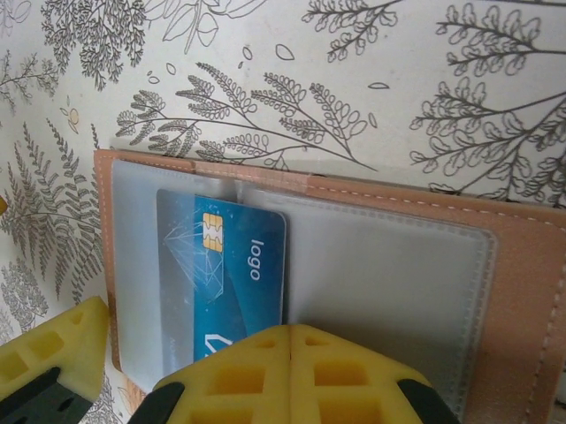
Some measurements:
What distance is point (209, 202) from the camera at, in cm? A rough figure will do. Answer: Close to 11 centimeters.
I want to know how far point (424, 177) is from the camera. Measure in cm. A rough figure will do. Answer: It's roughly 8 centimeters from the lens.
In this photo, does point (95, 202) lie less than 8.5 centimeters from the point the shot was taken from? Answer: Nope
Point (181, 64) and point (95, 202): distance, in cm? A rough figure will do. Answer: 8 centimeters
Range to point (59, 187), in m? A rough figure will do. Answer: Looks like 0.18 meters.
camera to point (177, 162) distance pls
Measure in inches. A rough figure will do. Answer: Roughly 5 inches.
